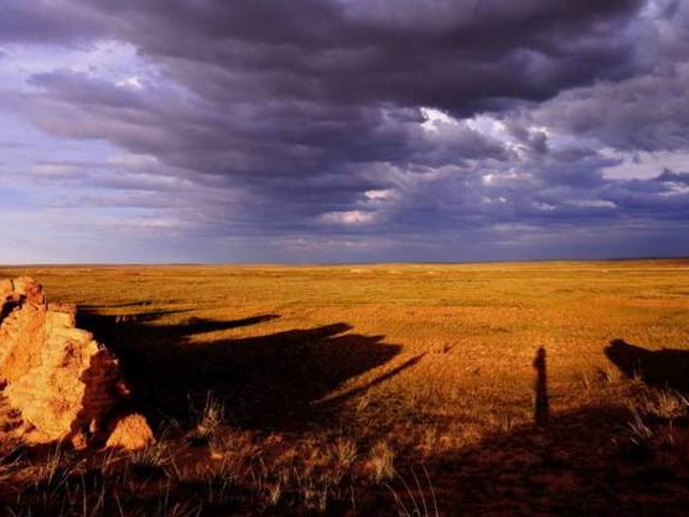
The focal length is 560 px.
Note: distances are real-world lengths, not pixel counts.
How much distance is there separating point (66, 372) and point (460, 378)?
9240mm

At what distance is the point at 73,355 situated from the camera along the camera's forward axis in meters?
8.39

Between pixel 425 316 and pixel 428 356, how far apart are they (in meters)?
9.39

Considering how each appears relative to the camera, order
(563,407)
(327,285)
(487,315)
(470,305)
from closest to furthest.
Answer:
(563,407), (487,315), (470,305), (327,285)

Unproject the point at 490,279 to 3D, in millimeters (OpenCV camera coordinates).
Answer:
(17013, 2482, 65536)

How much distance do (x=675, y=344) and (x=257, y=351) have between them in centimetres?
1354

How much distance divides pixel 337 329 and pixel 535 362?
8.32 metres

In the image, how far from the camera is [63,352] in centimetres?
832

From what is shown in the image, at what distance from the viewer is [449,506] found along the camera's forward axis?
6.63 meters

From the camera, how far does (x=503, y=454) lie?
8645mm

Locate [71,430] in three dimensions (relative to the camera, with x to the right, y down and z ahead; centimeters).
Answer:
(-386, 244, 792)

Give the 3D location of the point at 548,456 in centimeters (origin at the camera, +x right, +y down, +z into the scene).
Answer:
(307, 299, 845)

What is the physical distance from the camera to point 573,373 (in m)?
14.7

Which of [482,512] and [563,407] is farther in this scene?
[563,407]

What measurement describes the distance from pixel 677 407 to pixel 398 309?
1941 cm

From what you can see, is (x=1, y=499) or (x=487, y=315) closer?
(x=1, y=499)

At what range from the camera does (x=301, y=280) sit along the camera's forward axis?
214 feet

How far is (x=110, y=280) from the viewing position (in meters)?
60.8

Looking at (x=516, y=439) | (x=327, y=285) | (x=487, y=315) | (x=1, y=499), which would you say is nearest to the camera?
(x=1, y=499)

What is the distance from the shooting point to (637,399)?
11715 mm

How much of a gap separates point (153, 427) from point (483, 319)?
62.3ft

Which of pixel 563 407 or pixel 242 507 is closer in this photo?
pixel 242 507

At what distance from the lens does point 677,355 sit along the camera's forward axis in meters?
16.3
